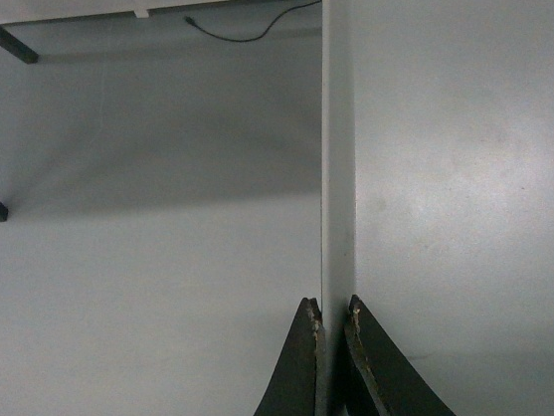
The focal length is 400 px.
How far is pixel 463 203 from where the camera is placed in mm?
110

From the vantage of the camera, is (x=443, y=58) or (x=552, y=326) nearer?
(x=552, y=326)

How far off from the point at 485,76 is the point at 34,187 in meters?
1.203

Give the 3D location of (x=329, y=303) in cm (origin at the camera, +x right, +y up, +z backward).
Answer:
(1.2, -2.1, -8.9)

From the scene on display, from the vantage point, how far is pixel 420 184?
0.113 meters

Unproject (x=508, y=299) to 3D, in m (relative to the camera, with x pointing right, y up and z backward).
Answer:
(0.060, -0.024, -0.102)

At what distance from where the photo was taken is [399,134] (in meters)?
0.120

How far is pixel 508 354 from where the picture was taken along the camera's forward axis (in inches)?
3.81

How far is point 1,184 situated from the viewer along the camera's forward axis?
1.117 m

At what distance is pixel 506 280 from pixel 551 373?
24 mm

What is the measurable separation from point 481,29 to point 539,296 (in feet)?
0.278

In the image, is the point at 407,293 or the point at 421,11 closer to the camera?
the point at 407,293

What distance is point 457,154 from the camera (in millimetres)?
115

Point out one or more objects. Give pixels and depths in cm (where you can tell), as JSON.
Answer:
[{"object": "tray", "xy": [471, 203], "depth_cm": 11.0}, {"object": "cable", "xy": [259, 38]}]

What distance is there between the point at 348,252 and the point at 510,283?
0.044 meters

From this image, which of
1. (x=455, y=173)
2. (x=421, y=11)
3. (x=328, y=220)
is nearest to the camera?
(x=328, y=220)

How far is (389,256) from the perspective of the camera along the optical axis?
10.7 centimetres

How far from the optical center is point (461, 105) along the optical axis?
121 millimetres
